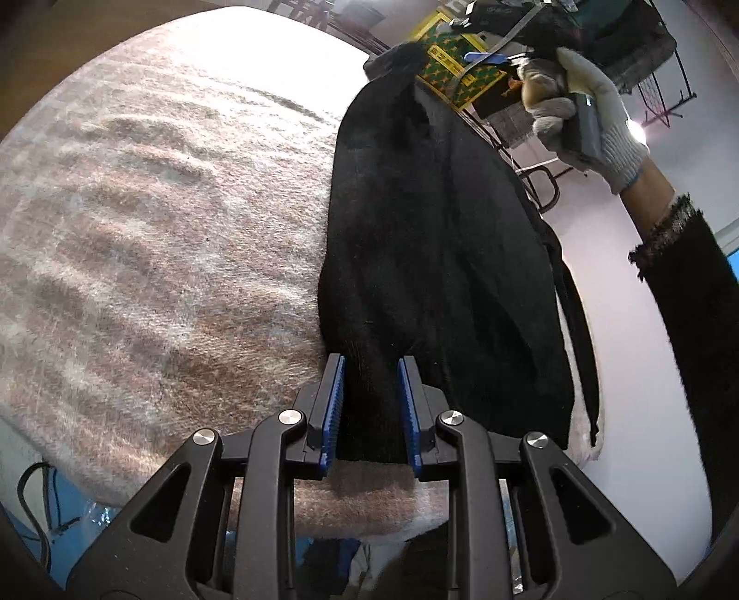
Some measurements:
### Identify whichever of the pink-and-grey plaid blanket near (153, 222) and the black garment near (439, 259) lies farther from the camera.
The black garment.

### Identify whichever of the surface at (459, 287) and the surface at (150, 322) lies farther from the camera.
The surface at (459, 287).

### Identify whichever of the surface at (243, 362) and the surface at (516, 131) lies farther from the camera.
The surface at (516, 131).

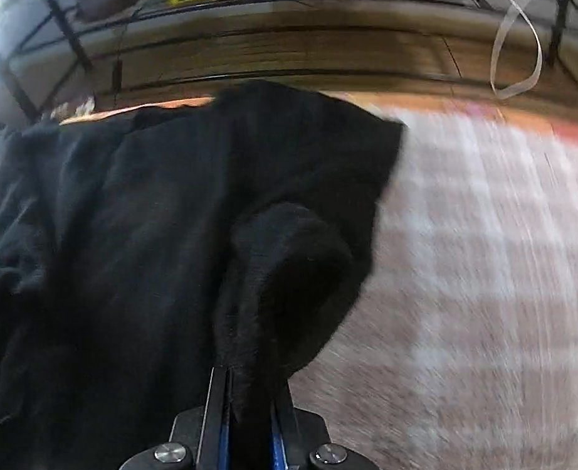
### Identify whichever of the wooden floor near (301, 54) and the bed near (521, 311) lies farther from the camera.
The wooden floor.

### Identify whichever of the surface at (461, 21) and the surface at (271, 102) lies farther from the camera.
The surface at (461, 21).

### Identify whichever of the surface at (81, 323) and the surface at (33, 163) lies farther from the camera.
The surface at (33, 163).

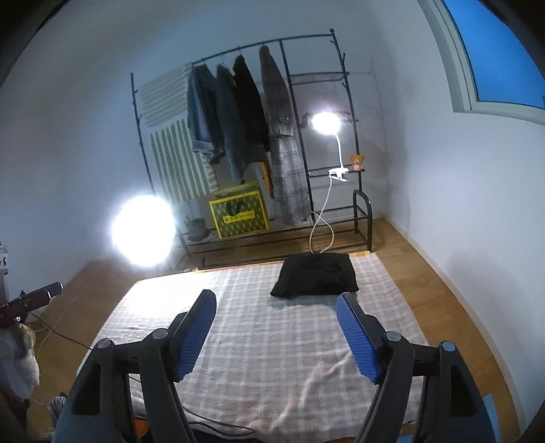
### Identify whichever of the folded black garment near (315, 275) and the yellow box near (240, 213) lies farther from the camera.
The yellow box.

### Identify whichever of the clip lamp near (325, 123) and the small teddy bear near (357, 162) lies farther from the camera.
The small teddy bear.

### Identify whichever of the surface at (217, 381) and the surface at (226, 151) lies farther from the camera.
The surface at (226, 151).

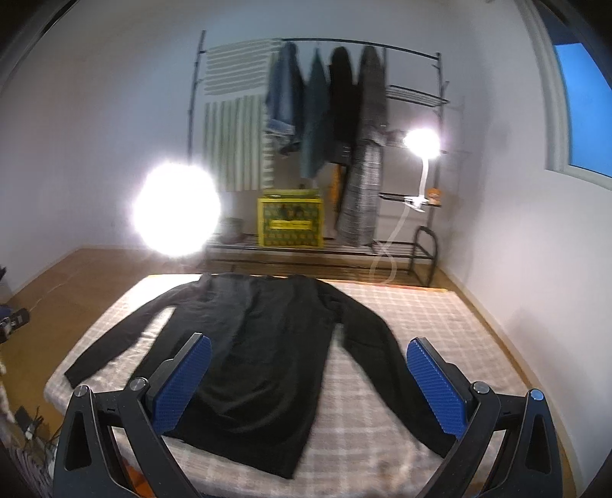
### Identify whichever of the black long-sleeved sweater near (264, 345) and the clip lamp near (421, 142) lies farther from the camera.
The clip lamp.

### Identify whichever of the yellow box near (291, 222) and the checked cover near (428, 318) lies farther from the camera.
The yellow box.

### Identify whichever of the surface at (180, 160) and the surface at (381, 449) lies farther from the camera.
The surface at (180, 160).

